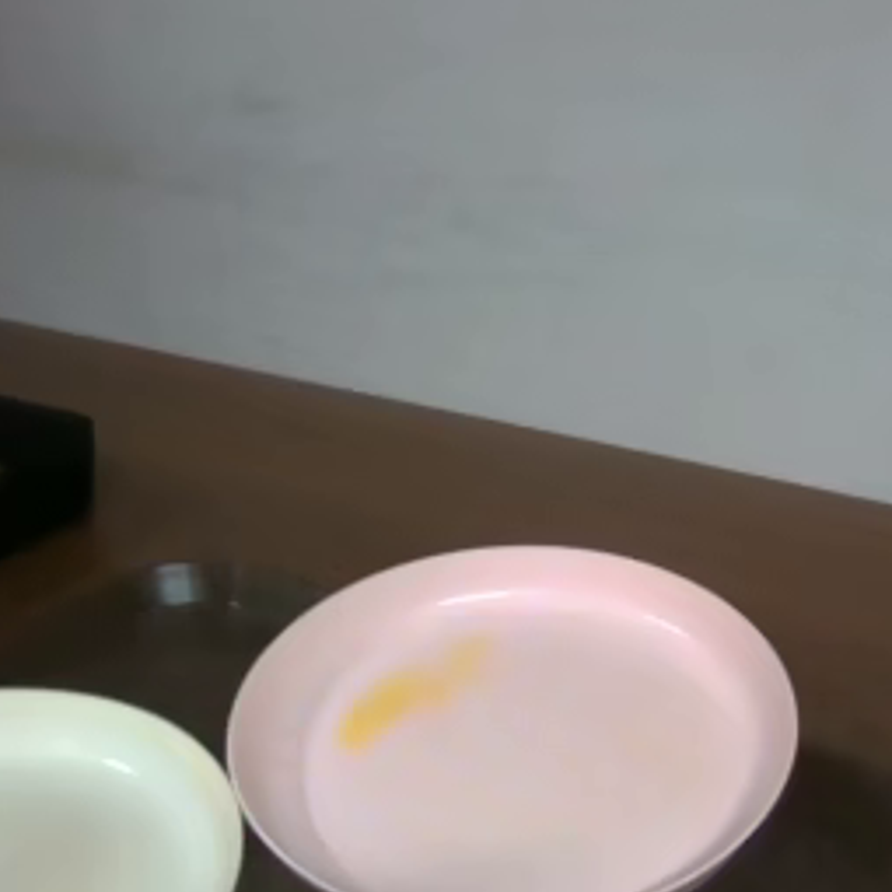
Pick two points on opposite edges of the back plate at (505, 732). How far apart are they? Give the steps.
Real span: about 18.8 cm
Opposite edges: (228, 760), (797, 716)
Span in the image = sqrt((797 - 228)^2 + (760 - 716)^2) = 571 px
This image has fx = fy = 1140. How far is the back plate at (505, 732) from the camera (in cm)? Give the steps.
Distance = focal length * real span / span in the image = 1140 * 18.8 / 571 = 37.5 cm
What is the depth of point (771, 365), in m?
0.62
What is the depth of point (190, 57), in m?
0.70
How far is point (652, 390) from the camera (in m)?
0.66
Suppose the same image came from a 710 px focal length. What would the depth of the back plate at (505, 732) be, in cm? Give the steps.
Distance = focal length * real span / span in the image = 710 * 18.8 / 571 = 23.4 cm
